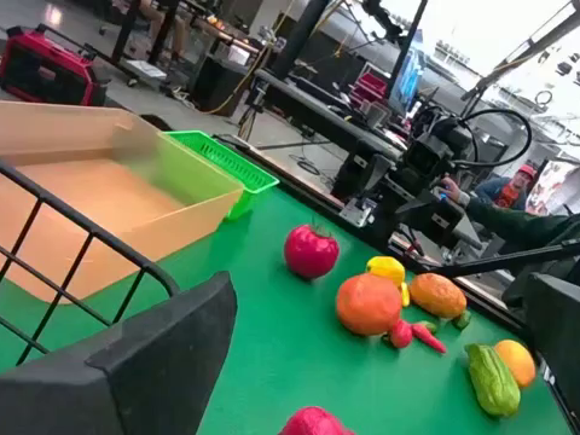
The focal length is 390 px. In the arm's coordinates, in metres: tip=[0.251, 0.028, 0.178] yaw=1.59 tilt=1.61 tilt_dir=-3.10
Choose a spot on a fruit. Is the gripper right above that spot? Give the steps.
Fruit: at (366, 296)
Where the gripper would land: below the picture
Offset right in the picture ≈ 0.093 m
Offset up in the picture ≈ 0.294 m
Picture right, in the arm's axes = (cos(yaw), sin(yaw)) = (cos(1.59), sin(1.59)) = (-0.019, 1.000)
Picture up, in the arm's axes = (-sin(yaw), cos(yaw)) = (-1.000, -0.019)
Move = offset right * picture right + offset up * picture up = 0.093 * (-0.019, 1.000) + 0.294 * (-1.000, -0.019) = (-0.296, 0.087) m
New position = tip + move = (0.251, 0.028) + (-0.296, 0.087) = (-0.045, 0.115) m
Length of the move = sqrt((-0.296)^2 + 0.087^2) = 0.309 m
Lined up (within 0.02 m)? 0.309 >= 0.02, so no
